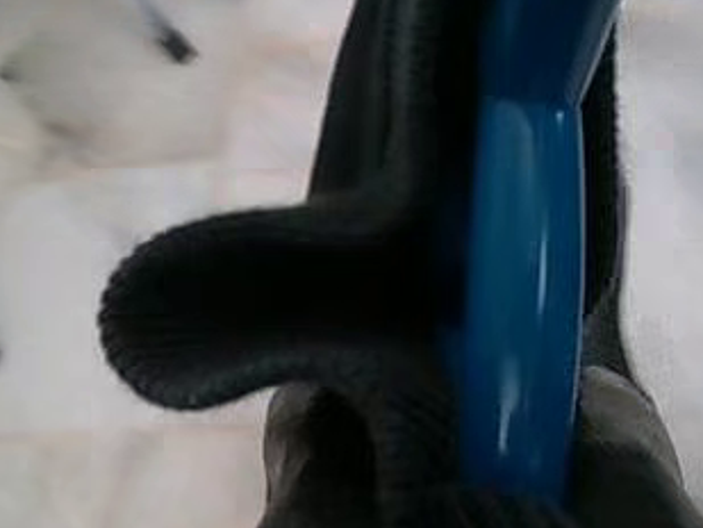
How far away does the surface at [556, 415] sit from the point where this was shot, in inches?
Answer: 2.5 inches
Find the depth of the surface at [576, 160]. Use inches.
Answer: 2.7 inches
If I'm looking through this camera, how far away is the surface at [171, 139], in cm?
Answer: 96.4 centimetres
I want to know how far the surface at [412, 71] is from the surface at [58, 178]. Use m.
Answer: 0.976 metres
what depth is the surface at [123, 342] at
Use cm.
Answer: 6.8 centimetres
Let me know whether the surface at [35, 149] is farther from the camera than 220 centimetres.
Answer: No
